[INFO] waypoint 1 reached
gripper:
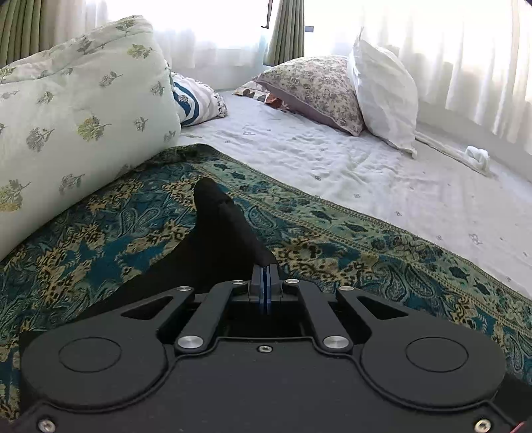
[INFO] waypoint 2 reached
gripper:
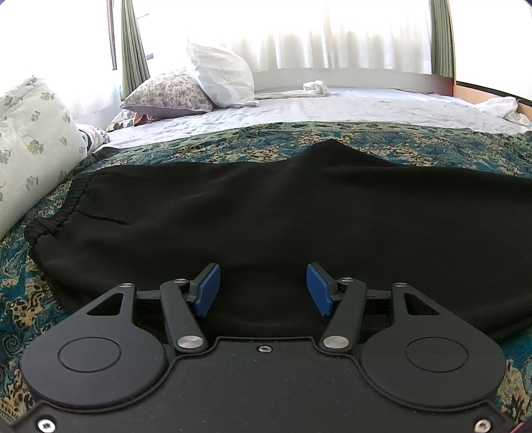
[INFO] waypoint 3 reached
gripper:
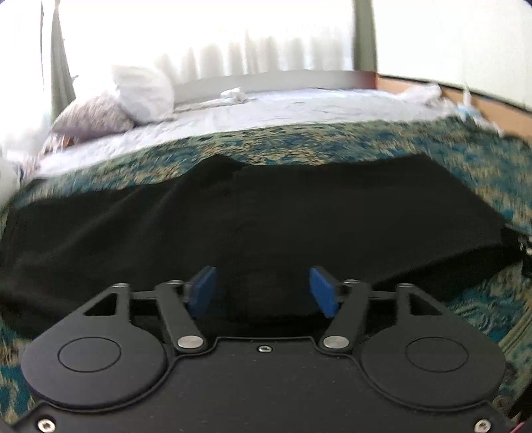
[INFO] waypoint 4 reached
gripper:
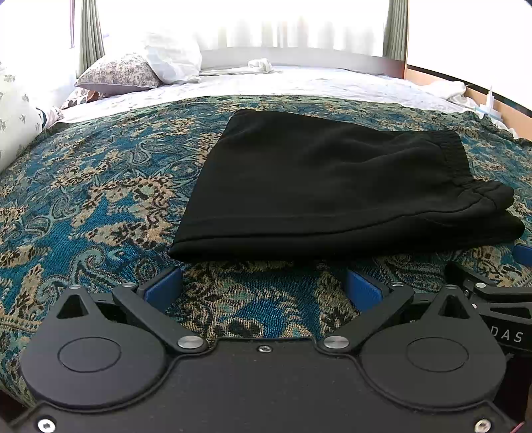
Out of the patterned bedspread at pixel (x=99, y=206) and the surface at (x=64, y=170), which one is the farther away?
The surface at (x=64, y=170) is further away.

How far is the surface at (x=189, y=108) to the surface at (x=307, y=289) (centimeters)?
My estimate is 50.0 centimeters.

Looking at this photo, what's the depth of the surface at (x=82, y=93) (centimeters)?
About 101.1 centimeters.

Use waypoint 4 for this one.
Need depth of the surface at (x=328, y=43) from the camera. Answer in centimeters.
About 141.6 centimeters from the camera.

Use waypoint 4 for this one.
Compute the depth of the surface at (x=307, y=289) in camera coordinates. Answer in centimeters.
It's roughly 14.1 centimeters from the lens.

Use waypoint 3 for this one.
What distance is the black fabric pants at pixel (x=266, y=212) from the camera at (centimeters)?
Roughly 24.4 centimeters from the viewpoint.

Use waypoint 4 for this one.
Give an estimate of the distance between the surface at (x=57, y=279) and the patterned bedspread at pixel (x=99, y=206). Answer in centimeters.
It comes to 9.5 centimeters.

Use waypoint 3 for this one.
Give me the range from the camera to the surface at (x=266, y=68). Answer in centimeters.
About 149.8 centimeters.

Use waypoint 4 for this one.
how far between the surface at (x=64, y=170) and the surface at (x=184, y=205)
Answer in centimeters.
approx 26.2 centimeters

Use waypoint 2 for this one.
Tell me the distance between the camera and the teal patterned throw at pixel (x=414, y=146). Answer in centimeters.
Estimated at 37.6 centimeters.

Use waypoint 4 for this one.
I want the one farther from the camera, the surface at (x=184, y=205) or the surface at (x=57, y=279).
The surface at (x=184, y=205).

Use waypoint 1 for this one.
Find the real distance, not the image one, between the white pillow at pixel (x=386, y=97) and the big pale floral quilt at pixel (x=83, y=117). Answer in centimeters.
Around 77.0 centimeters, point to point.

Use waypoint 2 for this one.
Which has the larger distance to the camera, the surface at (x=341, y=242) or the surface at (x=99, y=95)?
The surface at (x=99, y=95) is further away.

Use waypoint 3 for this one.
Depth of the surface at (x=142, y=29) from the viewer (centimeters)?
Roughly 118.7 centimeters from the viewpoint.

